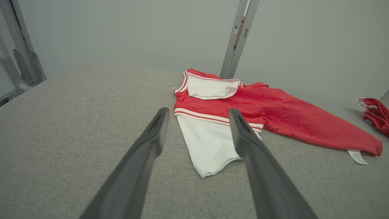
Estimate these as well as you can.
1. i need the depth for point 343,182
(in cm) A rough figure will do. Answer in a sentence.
In this image, the depth of point 343,182 is roughly 22 cm.
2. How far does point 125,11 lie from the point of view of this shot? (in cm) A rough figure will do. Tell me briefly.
By my estimate, point 125,11 is 63 cm from the camera.
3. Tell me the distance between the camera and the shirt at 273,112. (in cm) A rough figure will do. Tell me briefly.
The shirt at 273,112 sits 29 cm from the camera.
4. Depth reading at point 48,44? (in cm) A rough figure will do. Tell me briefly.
Point 48,44 has a depth from the camera of 70 cm.
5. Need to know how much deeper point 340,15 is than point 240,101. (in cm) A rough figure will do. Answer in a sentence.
Behind point 240,101, at a greater camera distance, sits point 340,15, by 29 cm.
